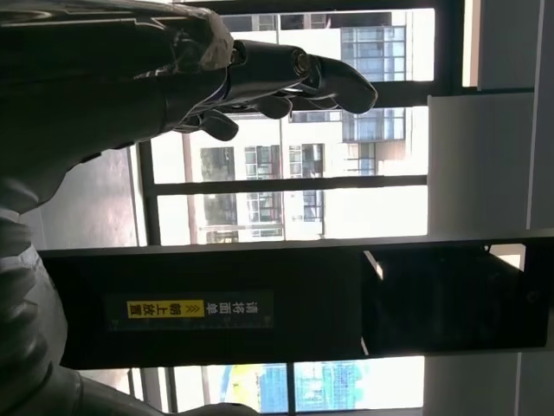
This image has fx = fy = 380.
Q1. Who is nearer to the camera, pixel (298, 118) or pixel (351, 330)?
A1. pixel (351, 330)

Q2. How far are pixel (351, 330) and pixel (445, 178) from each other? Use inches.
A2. 81.1 inches

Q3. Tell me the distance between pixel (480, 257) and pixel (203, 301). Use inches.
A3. 12.6 inches

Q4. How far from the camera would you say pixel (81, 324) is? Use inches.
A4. 17.1 inches

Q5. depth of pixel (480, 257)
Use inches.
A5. 16.4 inches

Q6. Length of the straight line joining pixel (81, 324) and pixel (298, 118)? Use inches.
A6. 85.1 inches

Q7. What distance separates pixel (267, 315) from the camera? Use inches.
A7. 17.1 inches

